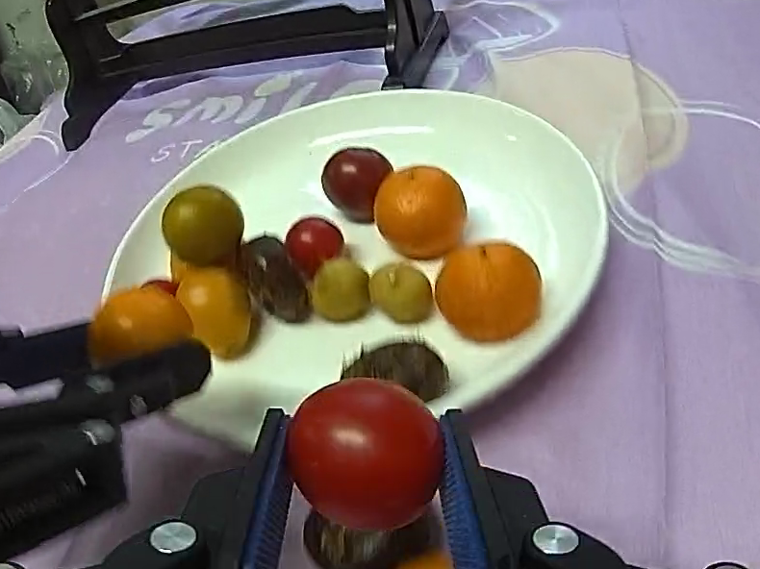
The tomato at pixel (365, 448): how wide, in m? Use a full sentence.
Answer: To grasp the tomato at pixel (365, 448), the gripper must open about 0.029 meters.
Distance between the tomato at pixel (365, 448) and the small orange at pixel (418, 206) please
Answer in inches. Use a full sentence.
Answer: Going straight from the tomato at pixel (365, 448) to the small orange at pixel (418, 206) covers 7.3 inches.
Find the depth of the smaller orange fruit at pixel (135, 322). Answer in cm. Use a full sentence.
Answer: The distance from the camera to the smaller orange fruit at pixel (135, 322) is 17.7 centimeters.
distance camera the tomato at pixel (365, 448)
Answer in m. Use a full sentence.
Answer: The distance from the camera to the tomato at pixel (365, 448) is 0.102 meters.
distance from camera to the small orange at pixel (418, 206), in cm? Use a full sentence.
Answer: In this image, the depth of the small orange at pixel (418, 206) is roughly 27.4 centimeters.
